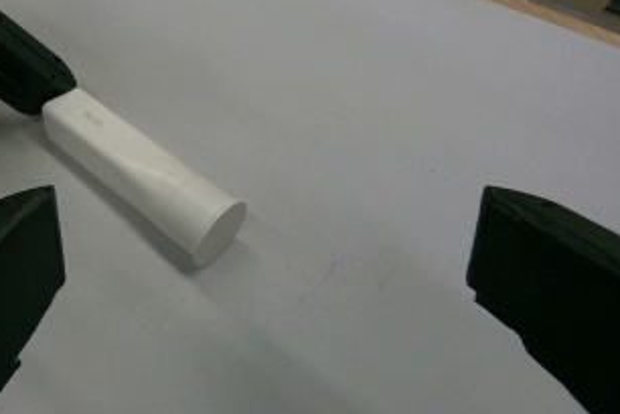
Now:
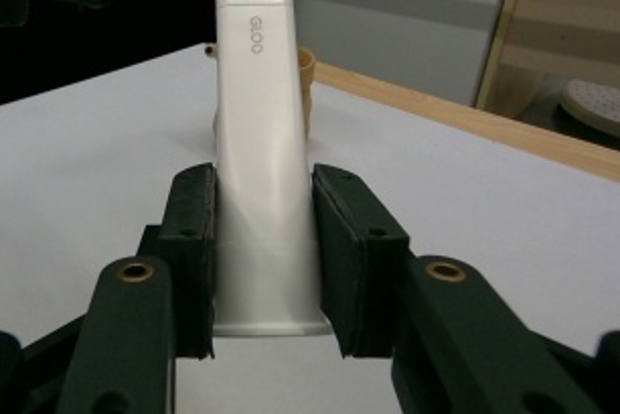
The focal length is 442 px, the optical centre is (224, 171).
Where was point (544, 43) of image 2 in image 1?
out of view
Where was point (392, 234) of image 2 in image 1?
on the gripper
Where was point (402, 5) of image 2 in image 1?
out of view
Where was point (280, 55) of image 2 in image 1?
moved
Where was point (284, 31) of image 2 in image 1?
moved
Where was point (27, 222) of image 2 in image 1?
out of view
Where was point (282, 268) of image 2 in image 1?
moved
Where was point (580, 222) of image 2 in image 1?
out of view
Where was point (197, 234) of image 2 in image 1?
on the gripper
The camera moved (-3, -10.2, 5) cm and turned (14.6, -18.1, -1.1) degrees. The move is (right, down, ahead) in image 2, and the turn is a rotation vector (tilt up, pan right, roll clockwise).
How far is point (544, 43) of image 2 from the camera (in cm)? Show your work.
Match in image 1: out of view, so can't triangulate
Estimated depth: about 119.2 cm
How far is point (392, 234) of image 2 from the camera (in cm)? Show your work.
Match in image 1: it moves with the camera, so can't triangulate
Estimated depth: about 6.4 cm
